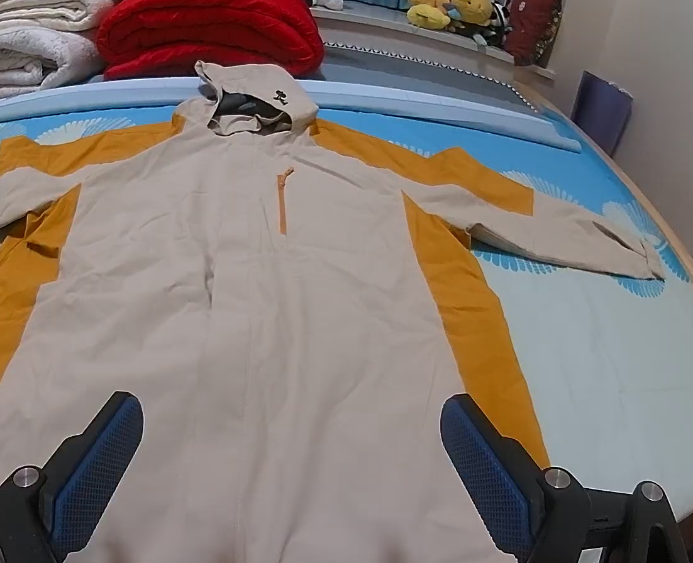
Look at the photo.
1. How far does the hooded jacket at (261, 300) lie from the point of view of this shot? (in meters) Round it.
0.38 m
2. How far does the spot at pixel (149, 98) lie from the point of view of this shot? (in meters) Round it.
0.70 m
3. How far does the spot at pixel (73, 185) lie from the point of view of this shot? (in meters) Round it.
0.43 m
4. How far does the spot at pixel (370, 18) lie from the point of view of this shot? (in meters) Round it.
1.18 m
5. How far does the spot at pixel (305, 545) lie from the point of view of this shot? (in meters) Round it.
0.23 m
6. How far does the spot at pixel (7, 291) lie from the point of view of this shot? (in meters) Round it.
0.31 m
